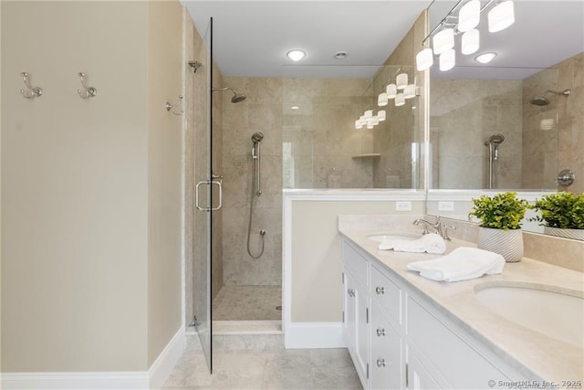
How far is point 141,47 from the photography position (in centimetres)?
170

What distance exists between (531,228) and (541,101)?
0.52m

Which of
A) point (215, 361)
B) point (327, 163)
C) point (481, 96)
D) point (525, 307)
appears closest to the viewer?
point (525, 307)

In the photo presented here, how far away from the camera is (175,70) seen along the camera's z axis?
2.17 metres

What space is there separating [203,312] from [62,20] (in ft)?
6.55

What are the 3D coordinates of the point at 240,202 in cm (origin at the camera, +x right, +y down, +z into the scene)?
(-64, 9, 371)

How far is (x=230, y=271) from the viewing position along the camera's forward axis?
3705mm

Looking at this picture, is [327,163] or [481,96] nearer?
[481,96]

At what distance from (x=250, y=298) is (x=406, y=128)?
2.32m

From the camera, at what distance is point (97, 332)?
1.72m

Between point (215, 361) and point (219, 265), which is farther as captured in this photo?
point (219, 265)

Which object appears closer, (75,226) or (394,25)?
(75,226)

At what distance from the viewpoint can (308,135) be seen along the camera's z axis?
2.72m

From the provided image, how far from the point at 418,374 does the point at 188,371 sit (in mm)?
1643

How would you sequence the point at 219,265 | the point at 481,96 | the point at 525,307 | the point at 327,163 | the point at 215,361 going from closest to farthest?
the point at 525,307
the point at 481,96
the point at 215,361
the point at 327,163
the point at 219,265

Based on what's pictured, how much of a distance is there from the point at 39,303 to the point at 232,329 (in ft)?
4.02

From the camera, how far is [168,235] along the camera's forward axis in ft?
6.66

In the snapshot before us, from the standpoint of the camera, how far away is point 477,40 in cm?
164

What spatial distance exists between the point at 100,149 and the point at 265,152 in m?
2.13

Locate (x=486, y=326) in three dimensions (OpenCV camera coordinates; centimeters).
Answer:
(42, 28, 64)

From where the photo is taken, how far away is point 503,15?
1421 millimetres

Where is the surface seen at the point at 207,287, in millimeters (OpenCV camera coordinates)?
(-580, 634, 2047)

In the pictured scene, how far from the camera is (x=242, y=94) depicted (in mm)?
3713
